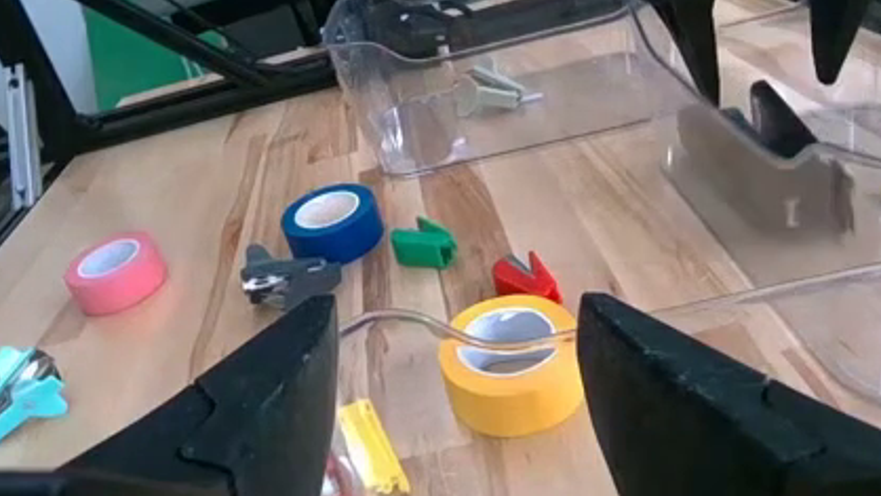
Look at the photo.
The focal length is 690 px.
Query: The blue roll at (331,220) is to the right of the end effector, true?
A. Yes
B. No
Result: B
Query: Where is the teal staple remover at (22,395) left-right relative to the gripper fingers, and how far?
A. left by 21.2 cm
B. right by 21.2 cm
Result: A
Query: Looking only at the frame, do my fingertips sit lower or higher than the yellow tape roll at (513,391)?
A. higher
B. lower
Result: A
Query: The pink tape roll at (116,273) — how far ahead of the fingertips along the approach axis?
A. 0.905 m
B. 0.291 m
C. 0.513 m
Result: B
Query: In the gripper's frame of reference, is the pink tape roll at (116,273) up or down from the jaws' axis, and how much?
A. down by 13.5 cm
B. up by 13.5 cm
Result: A
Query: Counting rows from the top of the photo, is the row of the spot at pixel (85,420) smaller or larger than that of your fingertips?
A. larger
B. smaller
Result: A
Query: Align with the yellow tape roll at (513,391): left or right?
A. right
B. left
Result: A
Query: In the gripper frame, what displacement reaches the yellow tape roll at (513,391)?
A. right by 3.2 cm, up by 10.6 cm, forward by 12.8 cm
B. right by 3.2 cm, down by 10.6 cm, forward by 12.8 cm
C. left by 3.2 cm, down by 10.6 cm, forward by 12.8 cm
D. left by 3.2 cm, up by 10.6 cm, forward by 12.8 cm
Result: B
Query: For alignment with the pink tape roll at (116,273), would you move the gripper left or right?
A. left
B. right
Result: A
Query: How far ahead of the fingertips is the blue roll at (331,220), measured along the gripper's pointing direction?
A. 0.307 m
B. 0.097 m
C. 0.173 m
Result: A
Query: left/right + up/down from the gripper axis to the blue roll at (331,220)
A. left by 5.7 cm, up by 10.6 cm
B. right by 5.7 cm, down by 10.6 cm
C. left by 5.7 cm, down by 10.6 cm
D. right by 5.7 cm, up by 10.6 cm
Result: C
